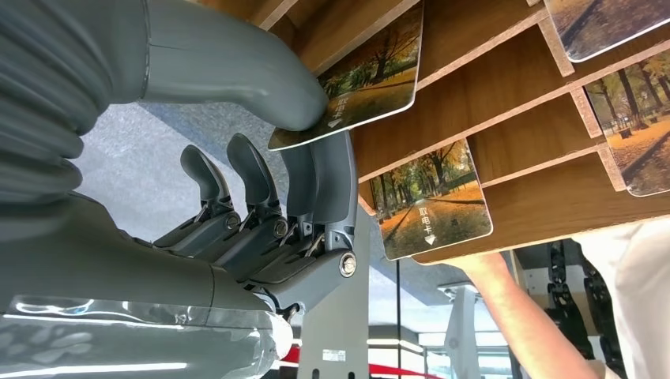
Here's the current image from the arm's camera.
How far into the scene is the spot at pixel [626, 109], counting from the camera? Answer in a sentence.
The estimated depth of the spot at pixel [626, 109] from the camera is 0.094 m.
